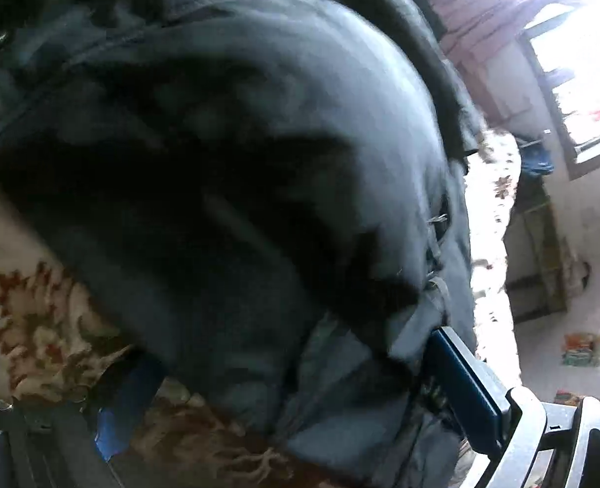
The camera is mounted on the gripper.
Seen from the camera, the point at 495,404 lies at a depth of 65 mm.
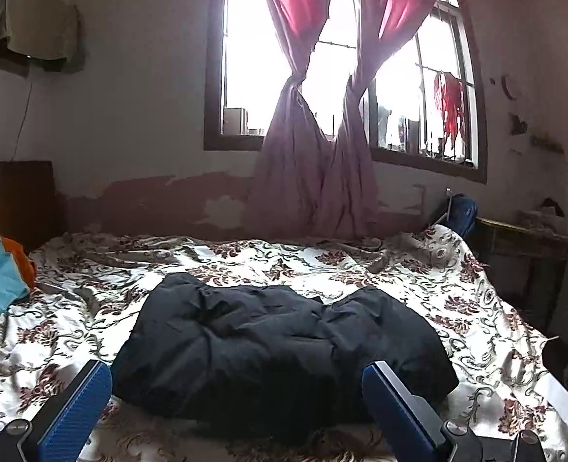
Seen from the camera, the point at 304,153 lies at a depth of 1503 mm.
